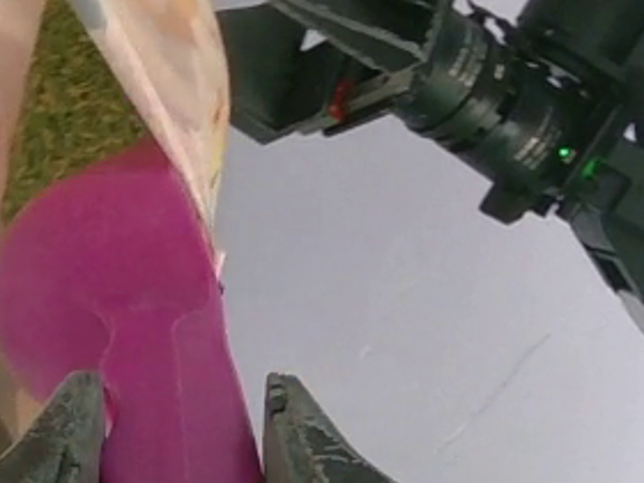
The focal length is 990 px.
Input: Determine the distance from the point at (132,279) to the point at (74,385). Use centimetres. Format: JSON
Output: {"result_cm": 4}
Input: The point at (120,148) vs the point at (514,343): is the first one farther from the camera? Format: JSON
Output: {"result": false}
Input: Where along the depth axis is the point at (74,385), counting from the camera in centimetres? Format: JSON
Output: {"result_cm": 13}
Input: Compared with the point at (132,279), is the point at (599,162) closer to the camera? Format: JSON
Output: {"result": false}
Input: What's the distance from my viewpoint to the point at (456,104) in centimetres? Format: JSON
Output: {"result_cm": 47}
Input: How far back from the lens is the point at (233,106) in centimetres? Format: JSON
Output: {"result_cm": 48}
Input: If I drew a straight line from the point at (233,106) to the point at (599,162), how long would it be in centimetres? Format: JSON
Output: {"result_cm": 17}
Input: Now find how far the point at (456,104) is from the point at (120,148). Use centimetres. Format: JSON
Output: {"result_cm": 29}
